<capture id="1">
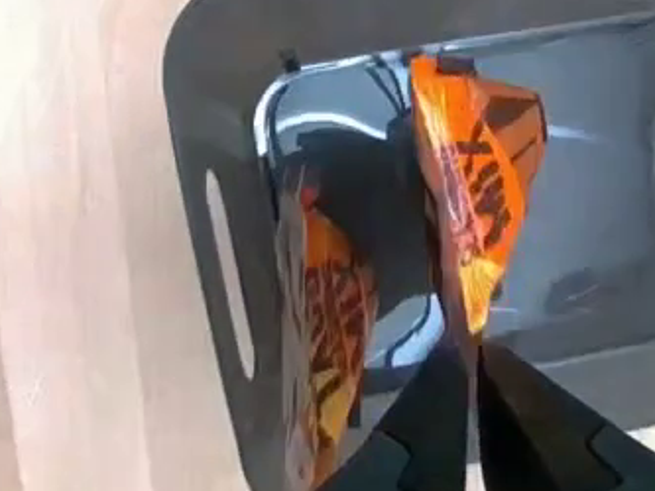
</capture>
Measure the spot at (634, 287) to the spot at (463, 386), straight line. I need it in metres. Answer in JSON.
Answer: {"value_m": 0.175}
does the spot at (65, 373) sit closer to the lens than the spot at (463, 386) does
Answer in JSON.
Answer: {"value": false}
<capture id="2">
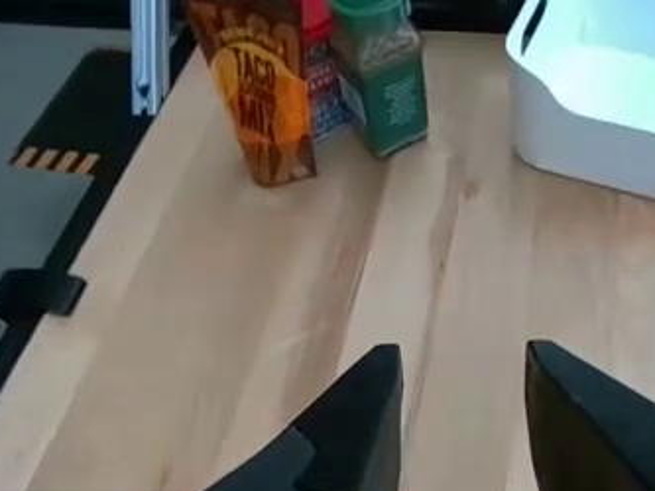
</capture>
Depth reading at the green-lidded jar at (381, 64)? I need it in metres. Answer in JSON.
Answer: {"value_m": 0.361}
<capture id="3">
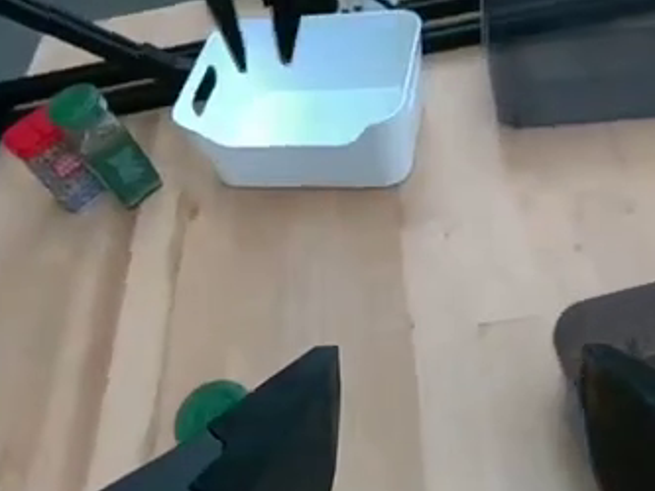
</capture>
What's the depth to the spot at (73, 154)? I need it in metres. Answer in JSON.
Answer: {"value_m": 0.569}
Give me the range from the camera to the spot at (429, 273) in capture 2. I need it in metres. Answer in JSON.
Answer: {"value_m": 0.361}
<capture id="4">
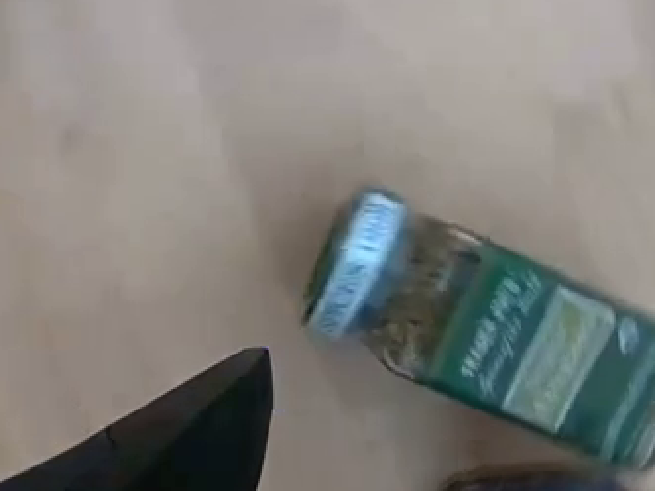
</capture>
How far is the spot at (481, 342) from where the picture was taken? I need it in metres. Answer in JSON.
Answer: {"value_m": 0.155}
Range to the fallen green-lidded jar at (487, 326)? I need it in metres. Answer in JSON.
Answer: {"value_m": 0.154}
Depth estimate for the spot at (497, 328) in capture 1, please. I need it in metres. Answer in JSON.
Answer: {"value_m": 0.233}
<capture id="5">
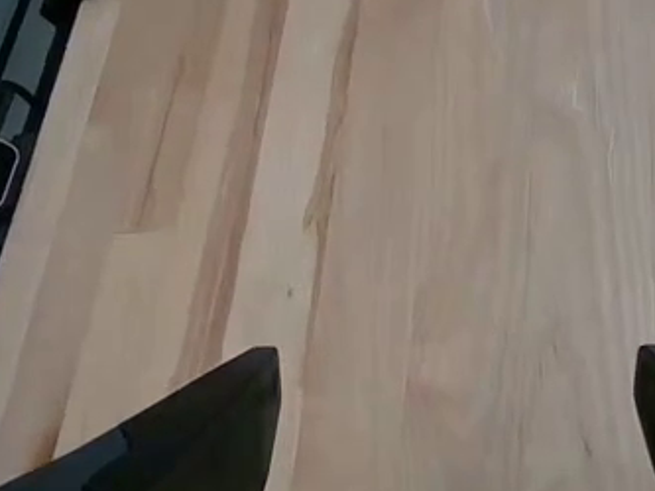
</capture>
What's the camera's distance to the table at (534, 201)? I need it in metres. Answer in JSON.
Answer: {"value_m": 0.250}
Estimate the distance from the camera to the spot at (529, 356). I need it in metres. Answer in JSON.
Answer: {"value_m": 0.229}
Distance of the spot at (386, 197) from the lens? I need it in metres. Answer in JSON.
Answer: {"value_m": 0.286}
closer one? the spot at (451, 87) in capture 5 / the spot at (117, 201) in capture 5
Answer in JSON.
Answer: {"value": "spot at (451, 87) in capture 5"}
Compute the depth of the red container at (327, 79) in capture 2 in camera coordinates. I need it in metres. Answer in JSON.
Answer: {"value_m": 0.410}
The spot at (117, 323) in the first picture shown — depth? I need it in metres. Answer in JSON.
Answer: {"value_m": 0.235}
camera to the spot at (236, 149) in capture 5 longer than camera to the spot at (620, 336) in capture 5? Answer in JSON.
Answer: {"value": true}
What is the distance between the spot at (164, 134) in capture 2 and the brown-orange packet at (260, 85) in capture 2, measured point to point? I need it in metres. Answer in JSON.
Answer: {"value_m": 0.123}
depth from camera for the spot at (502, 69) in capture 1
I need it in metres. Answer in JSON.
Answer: {"value_m": 0.222}
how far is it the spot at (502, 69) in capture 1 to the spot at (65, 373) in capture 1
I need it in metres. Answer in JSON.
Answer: {"value_m": 0.190}
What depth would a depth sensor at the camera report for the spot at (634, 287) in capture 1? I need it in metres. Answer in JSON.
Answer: {"value_m": 0.230}
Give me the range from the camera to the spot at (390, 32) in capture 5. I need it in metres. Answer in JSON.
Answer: {"value_m": 0.321}
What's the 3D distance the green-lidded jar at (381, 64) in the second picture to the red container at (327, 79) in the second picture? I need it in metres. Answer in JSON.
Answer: {"value_m": 0.057}
